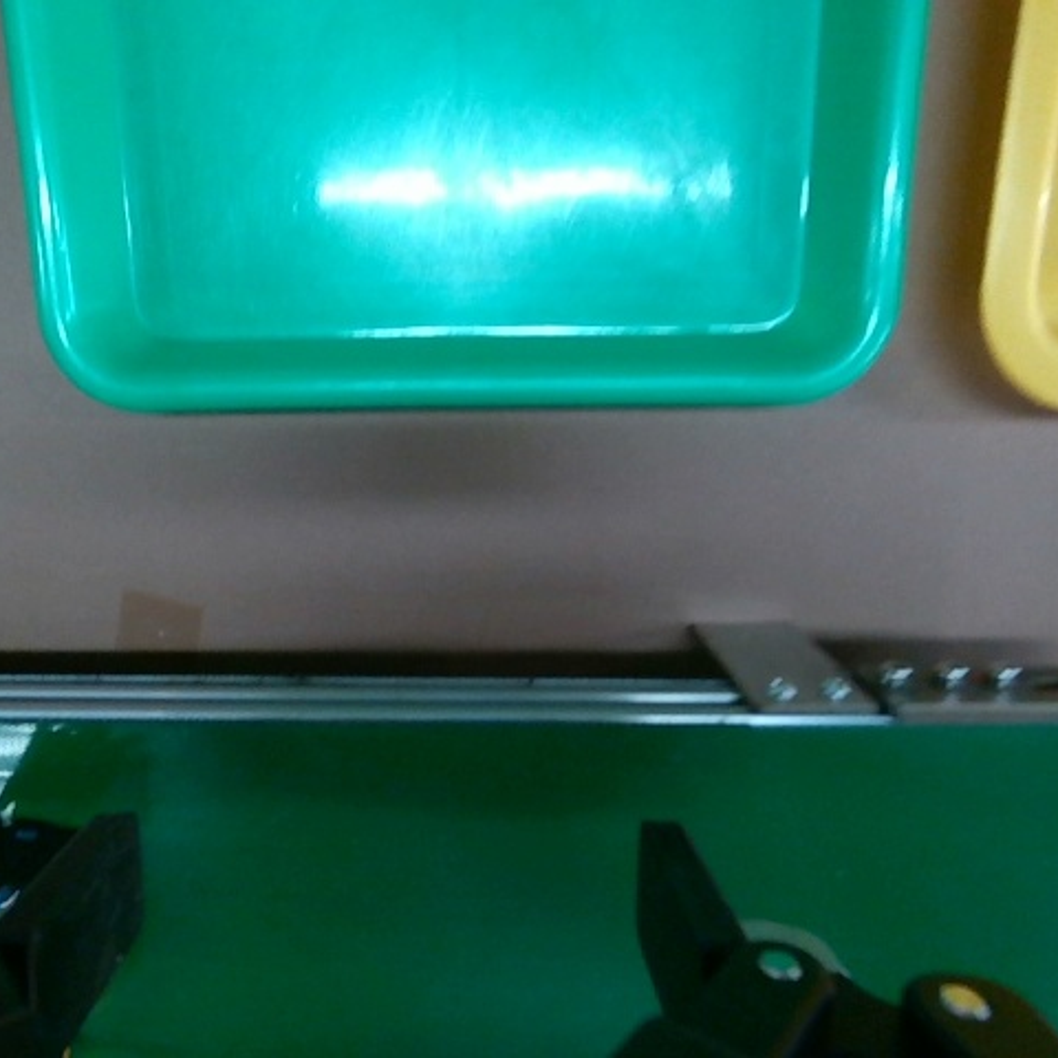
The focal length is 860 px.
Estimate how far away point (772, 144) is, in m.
0.254
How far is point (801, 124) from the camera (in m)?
0.252
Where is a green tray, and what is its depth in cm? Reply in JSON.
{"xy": [351, 203], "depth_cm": 26.5}
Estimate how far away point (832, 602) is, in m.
0.287
